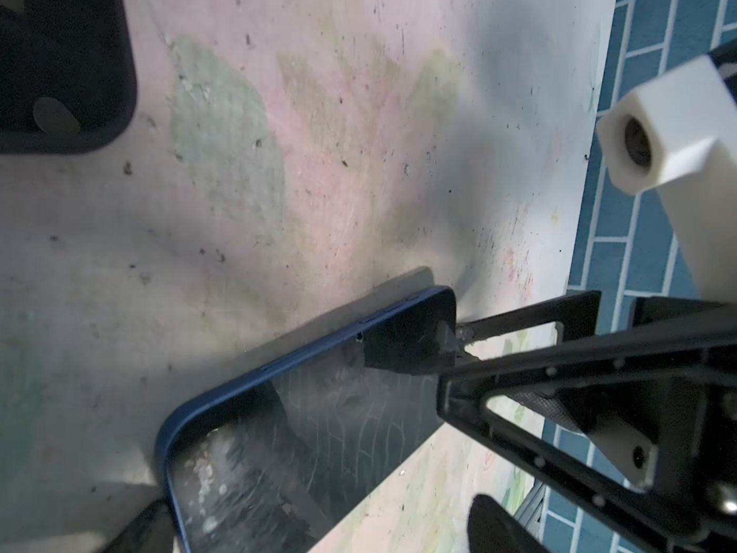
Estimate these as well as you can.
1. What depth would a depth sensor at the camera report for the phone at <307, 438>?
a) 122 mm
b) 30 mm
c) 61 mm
a)
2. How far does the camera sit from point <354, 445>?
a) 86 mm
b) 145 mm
b)
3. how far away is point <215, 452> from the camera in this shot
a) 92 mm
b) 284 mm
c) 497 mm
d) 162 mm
a)
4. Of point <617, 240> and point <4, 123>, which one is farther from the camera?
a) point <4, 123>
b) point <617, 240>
b)
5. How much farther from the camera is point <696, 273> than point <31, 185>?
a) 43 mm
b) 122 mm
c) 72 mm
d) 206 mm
c)
